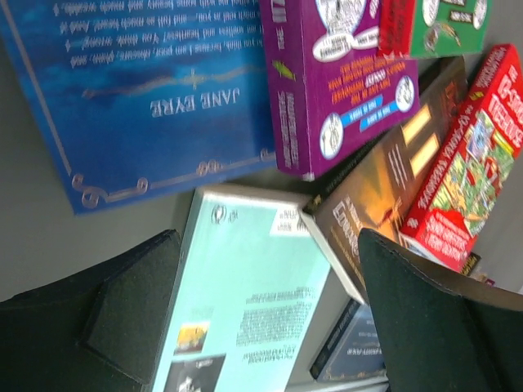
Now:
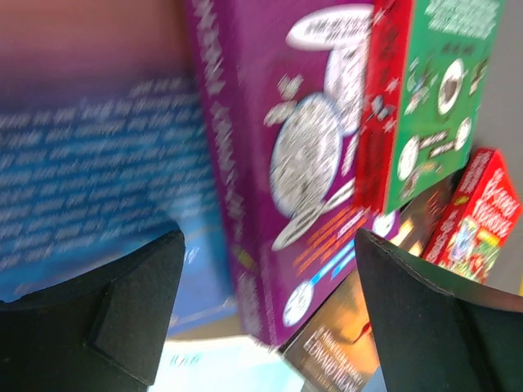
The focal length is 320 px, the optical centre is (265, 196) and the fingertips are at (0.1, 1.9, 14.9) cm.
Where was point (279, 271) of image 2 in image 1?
[316, 86]
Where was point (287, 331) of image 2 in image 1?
[322, 161]
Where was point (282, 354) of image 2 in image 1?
[312, 218]
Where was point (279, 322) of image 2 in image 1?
[316, 145]
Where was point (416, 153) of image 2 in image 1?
[438, 3]
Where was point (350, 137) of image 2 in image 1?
out of view
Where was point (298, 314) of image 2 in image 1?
[332, 150]
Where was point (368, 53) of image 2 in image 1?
out of view
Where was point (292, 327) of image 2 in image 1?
[326, 160]
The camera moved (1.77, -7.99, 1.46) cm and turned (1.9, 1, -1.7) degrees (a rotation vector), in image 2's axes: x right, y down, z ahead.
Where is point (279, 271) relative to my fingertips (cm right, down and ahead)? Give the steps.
Match in image 1: (316, 86)
Lens distortion: small
With the camera's turn undone = (316, 86) rotated by (-1.9, -1, 1.7) degrees = (313, 99)
Shift in y = 99 - 271 = -172 px
Pixels from centre = 99 - 196 = -97 px
Depth = (focal length * move down - pixels from centre * move ahead) / shift = (320 * (-7.99) - (-97) * 1.46) / (-172) = (-2556.8 - (-141.62)) / (-172) = -2415.18 / (-172) = 14.0 cm
Right of the camera = (x - centre x) * depth / focal length = (279 - 265) * 14.0 / 320 = 0.6 cm
Down from the camera = (y - centre y) * depth / focal length = (271 - 196) * 14.0 / 320 = 3.3 cm
From the fingertips = (right, down, depth) - fingertips = (0.6, 3.3, 14.0) - (0.1, 1.9, 14.9) = (0.5, 1.4, -0.9) cm
If I closed now, would that point be between the fingertips? yes
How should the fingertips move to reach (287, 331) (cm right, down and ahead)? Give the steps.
Match in image 1: (322, 161)
Lens distortion: small
With the camera's turn undone = (322, 161) rotated by (-1.9, -1, 1.7) degrees = (317, 173)
Shift in y = 173 - 331 = -158 px
Pixels from centre = 173 - 196 = -23 px
Depth = (focal length * move down - pixels from centre * move ahead) / shift = (320 * (-7.99) - (-23) * 1.46) / (-158) = (-2556.8 - (-33.58)) / (-158) = -2523.22 / (-158) = 16.0 cm
Right of the camera = (x - centre x) * depth / focal length = (287 - 265) * 16.0 / 320 = 1.1 cm
Down from the camera = (y - centre y) * depth / focal length = (331 - 196) * 16.0 / 320 = 6.8 cm
From the fingertips = (right, down, depth) - fingertips = (1.1, 6.8, 16.0) - (0.1, 1.9, 14.9) = (1.0, 4.9, 1.1) cm
If I closed now, would that point be between the fingertips? no
